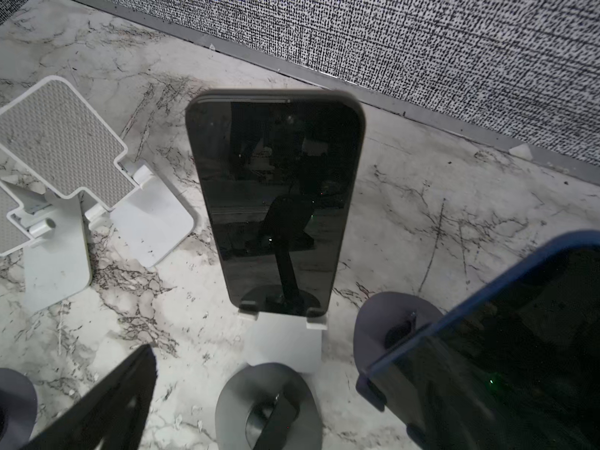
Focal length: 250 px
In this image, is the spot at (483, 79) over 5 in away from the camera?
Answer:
Yes
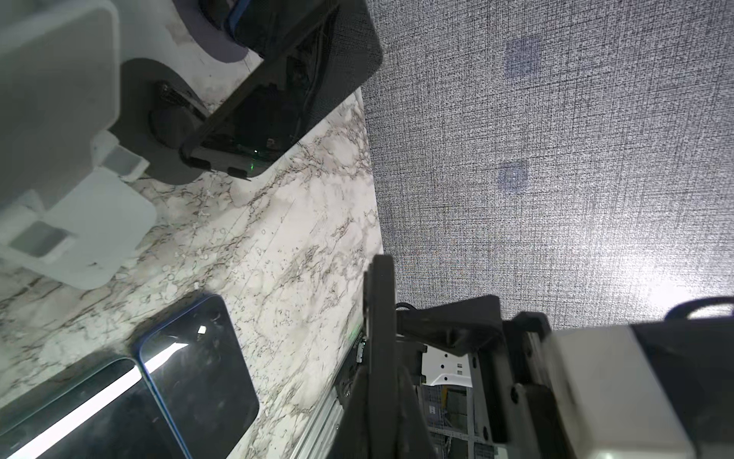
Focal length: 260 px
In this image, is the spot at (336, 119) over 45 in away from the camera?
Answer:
No
